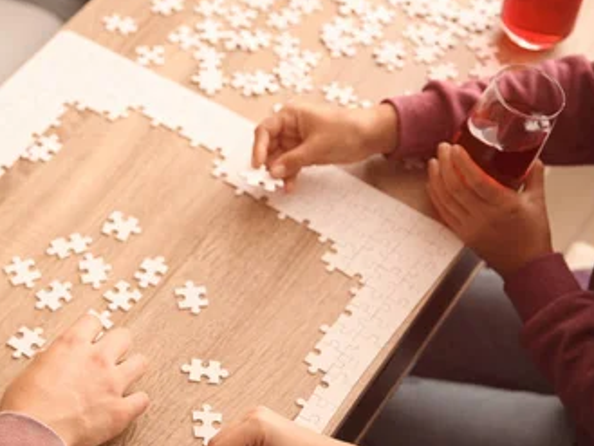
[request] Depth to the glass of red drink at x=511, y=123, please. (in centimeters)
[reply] 127.2 centimeters
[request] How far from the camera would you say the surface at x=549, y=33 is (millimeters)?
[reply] 1401 millimeters
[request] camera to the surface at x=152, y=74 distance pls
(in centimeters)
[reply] 139.0 centimeters
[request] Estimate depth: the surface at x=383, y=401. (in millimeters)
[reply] 1425 millimeters
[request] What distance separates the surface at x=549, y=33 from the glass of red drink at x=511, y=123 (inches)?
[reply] 6.7 inches
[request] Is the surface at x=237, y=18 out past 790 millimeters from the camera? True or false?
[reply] True
